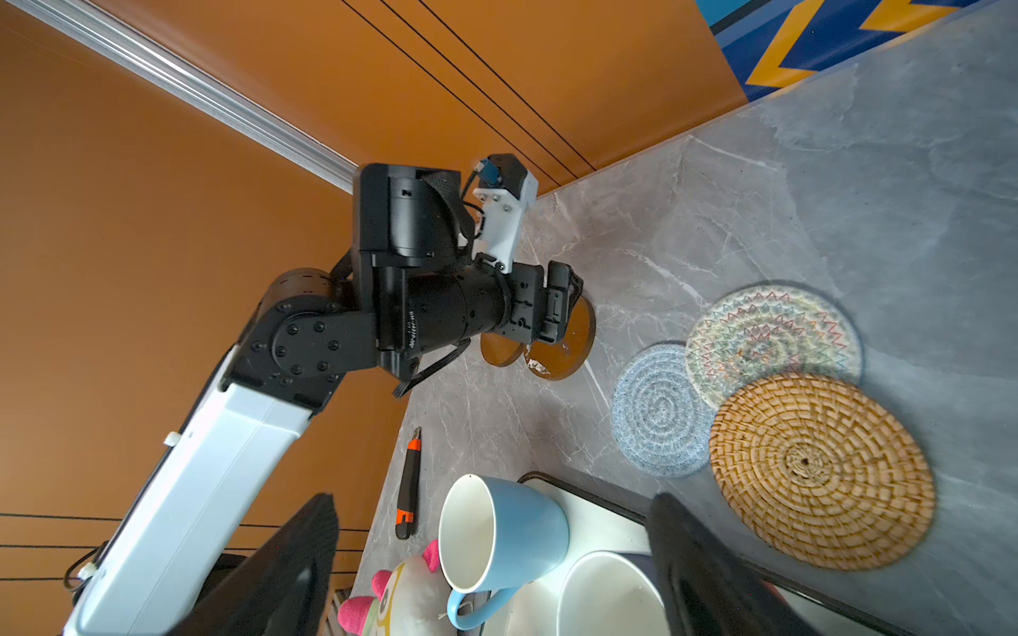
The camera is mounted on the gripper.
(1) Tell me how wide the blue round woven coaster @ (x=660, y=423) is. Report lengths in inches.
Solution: 3.3
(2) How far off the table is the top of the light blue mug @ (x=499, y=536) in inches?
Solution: 4.2
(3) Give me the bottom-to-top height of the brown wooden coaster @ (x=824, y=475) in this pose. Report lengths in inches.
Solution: 0.6
